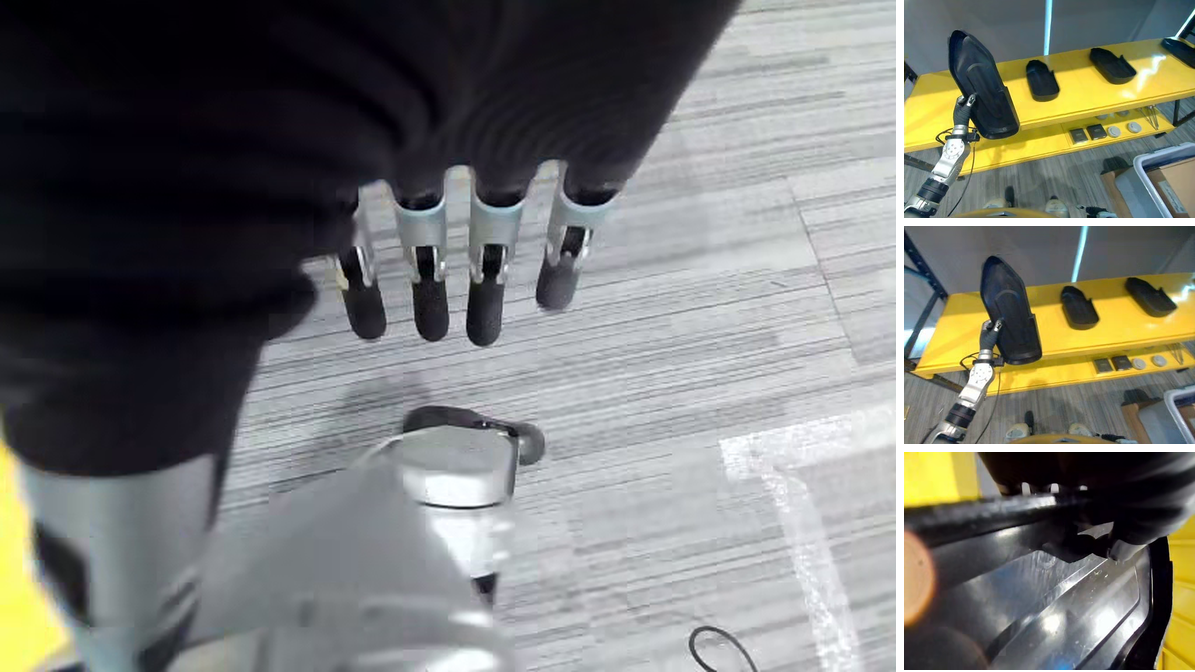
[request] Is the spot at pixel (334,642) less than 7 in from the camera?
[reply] Yes.
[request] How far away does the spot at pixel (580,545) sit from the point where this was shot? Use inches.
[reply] 22.8 in.
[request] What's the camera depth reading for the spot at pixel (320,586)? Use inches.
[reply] 5.7 in.
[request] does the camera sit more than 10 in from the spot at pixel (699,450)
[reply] Yes.
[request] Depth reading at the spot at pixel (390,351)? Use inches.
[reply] 24.2 in.
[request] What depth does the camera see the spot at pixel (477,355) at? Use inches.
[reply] 25.0 in.
